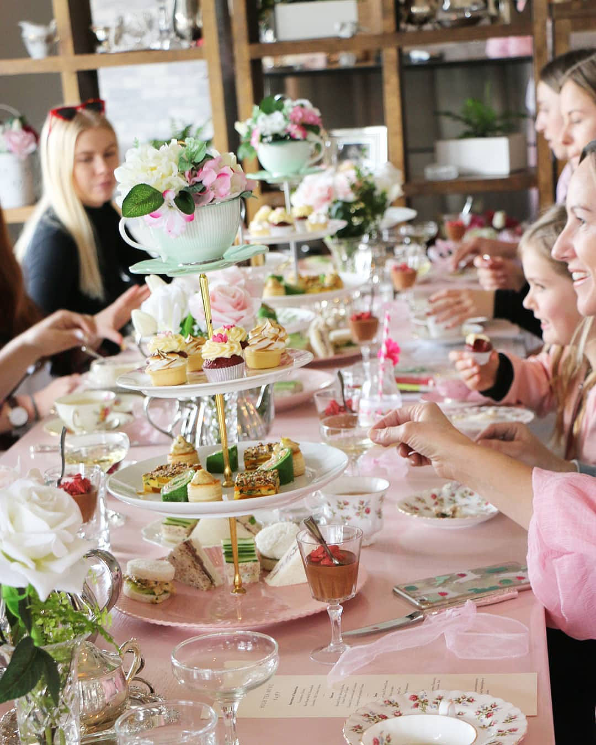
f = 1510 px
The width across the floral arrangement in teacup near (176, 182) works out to 0.11 metres.
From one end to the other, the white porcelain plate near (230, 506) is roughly 0.21 metres.
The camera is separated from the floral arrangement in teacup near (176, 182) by 1.33 metres.
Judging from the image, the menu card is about 0.24 metres long.
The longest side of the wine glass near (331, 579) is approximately 0.12 metres.
